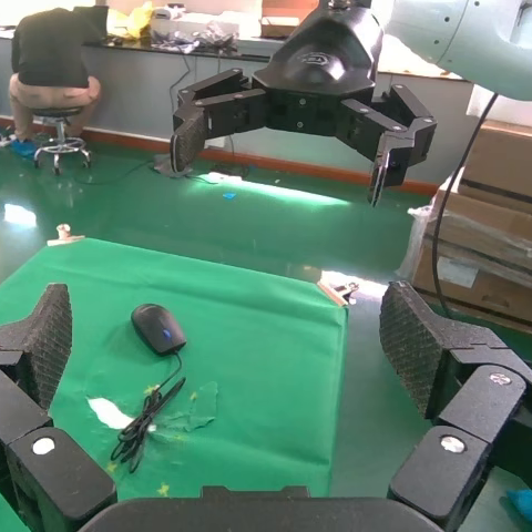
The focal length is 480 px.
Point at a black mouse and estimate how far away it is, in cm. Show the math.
Location: (156, 328)
Opposite edges: (143, 339), (173, 317)
Span in pixels = sqrt((173 - 143)^2 + (339 - 317)^2) = 37 px
Real span ≈ 5.9 cm
Distance from the camera = focal length * real span / span in pixels = 480 * 5.9 / 37 = 76.5 cm
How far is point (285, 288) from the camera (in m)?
0.881
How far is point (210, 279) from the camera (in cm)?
89.1
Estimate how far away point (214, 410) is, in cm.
64.3
